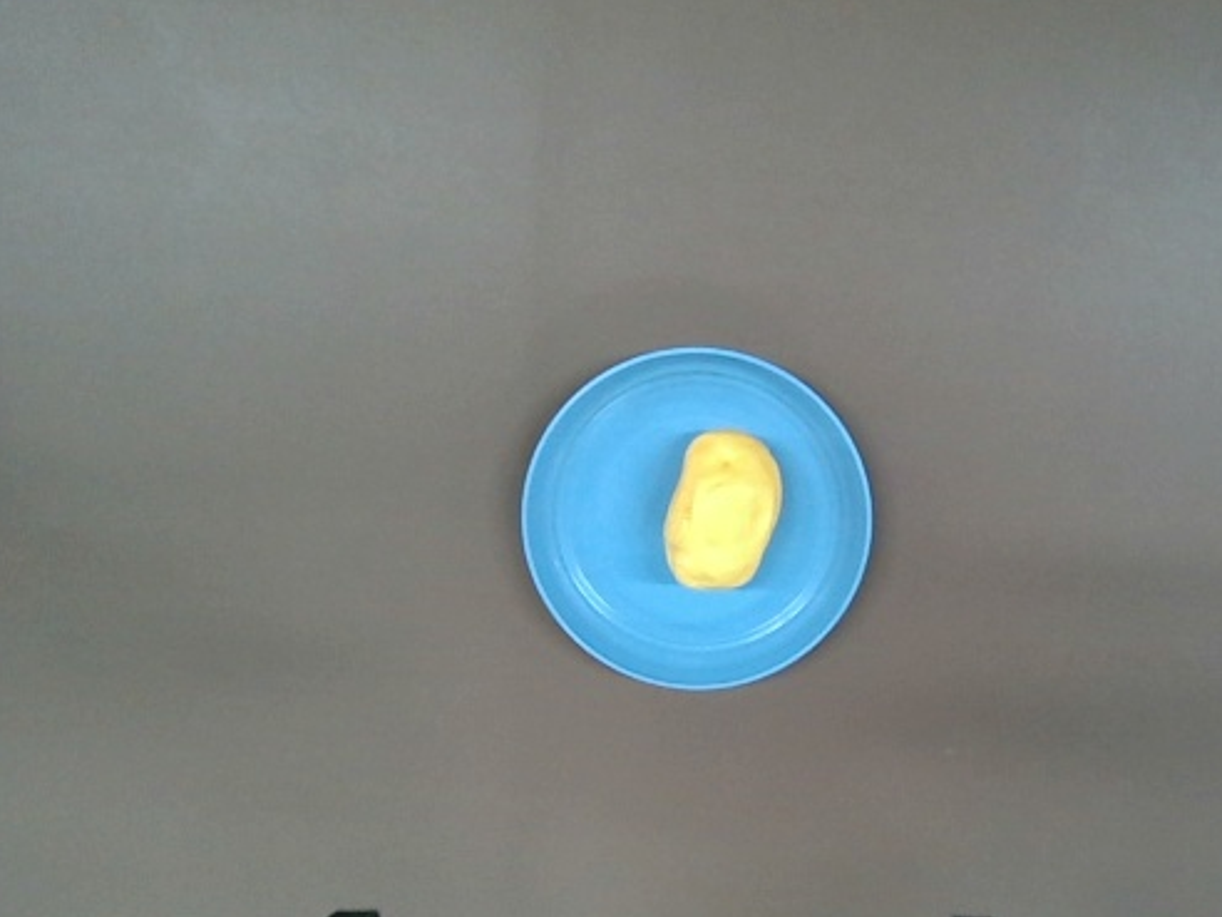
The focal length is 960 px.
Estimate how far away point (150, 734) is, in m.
0.600
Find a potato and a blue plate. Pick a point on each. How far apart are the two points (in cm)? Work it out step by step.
Potato: at (724, 508), depth ≈ 50.8 cm
Blue plate: at (609, 458), depth ≈ 54.8 cm
Difference across the image ≈ 7.3 cm
Depth difference = 54.8 - 50.8 = 4.0 cm
Distance = √(difference across the image² + depth difference²) = √(7.3² + 4.0²) = 8.3 cm
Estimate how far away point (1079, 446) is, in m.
0.555
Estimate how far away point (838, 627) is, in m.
0.583
